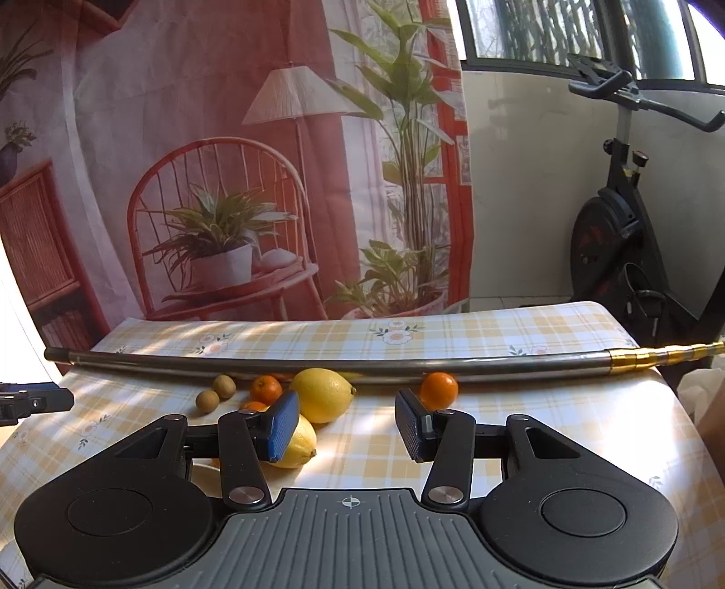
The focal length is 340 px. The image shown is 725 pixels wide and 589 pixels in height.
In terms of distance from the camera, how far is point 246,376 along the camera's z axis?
38.3cm

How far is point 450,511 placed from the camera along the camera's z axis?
0.173 feet

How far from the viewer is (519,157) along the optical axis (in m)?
1.081

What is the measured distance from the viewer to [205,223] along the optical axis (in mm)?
650

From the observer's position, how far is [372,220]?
81.3 centimetres

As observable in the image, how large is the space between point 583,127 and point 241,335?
4.610 ft

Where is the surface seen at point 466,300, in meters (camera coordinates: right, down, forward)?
(0.387, -0.055, 1.061)

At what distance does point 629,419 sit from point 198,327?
63.1cm

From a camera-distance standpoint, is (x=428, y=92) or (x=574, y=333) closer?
(x=574, y=333)

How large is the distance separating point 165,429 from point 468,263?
102.2 cm

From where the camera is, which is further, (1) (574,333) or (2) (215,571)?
(1) (574,333)

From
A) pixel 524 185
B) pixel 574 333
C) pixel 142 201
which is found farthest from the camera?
pixel 524 185

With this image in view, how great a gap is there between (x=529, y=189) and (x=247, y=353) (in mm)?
1223

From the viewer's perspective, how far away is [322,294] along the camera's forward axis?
848mm

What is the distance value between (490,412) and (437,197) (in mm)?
693

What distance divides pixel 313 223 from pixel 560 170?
3.385ft

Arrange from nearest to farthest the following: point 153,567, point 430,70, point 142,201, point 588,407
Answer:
point 153,567
point 588,407
point 142,201
point 430,70

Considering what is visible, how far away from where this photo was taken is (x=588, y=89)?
19.63 inches

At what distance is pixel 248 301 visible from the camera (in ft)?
2.488

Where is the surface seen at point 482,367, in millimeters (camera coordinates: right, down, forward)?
(137, 51, 323)

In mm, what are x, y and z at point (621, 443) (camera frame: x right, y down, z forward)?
(255, 118, 221)

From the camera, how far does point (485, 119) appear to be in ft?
3.426

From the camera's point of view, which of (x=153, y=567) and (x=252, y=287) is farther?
(x=252, y=287)
